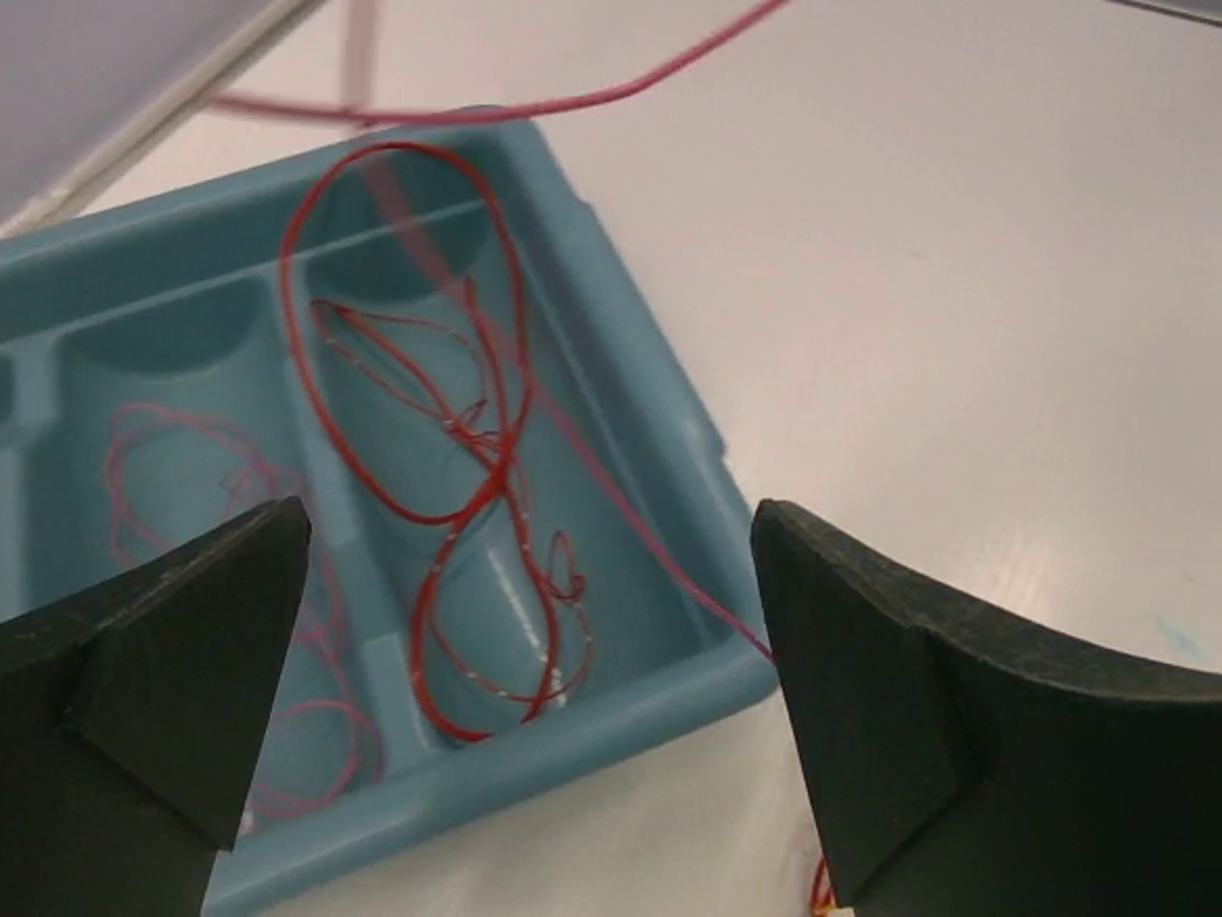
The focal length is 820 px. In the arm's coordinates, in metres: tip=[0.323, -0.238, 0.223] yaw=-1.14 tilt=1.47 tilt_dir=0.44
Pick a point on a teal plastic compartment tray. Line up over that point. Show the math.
Teal plastic compartment tray: pixel (21, 340)
Going straight down, the gripper lands at: (570, 694)
Error right in the picture ≈ -0.260 m
Error up in the picture ≈ 0.174 m
Picture right, in the arm's axes = (cos(yaw), sin(yaw)) = (cos(-1.14), sin(-1.14)) = (0.418, -0.909)
Picture up, in the arm's axes = (-sin(yaw), cos(yaw)) = (0.909, 0.418)
Move = error right * picture right + error up * picture up = -0.260 * (0.418, -0.909) + 0.174 * (0.909, 0.418) = (0.049, 0.309) m
Target = tip + move = (0.323, -0.238) + (0.049, 0.309) = (0.372, 0.071) m
Length of the move = sqrt(0.049^2 + 0.309^2) = 0.313 m
Lined up to begin with (within 0.02 m)? 0.313 >= 0.02, so no
